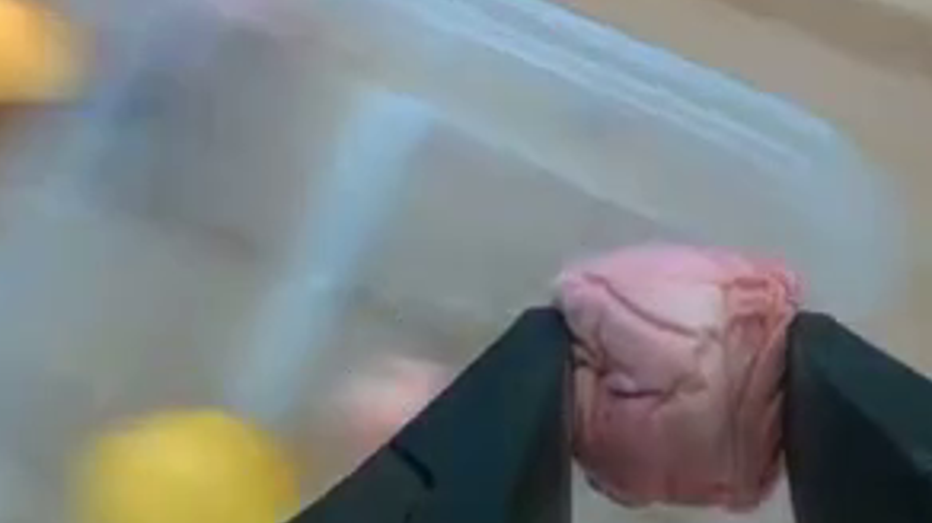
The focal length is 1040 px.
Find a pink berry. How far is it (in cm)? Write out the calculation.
Position in the image: (681, 374)
Endpoints: (666, 504), (681, 246)
Size in the image = sqrt((681 - 666)**2 + (504 - 246)**2) = 258 px
Actual size ~ 2.6 cm
Distance = focal length * actual size / size in the image = 1040 * 2.6 / 258 = 10.5 cm
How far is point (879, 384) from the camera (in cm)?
8.7
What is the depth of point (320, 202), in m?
0.28
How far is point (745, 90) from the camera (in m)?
0.25
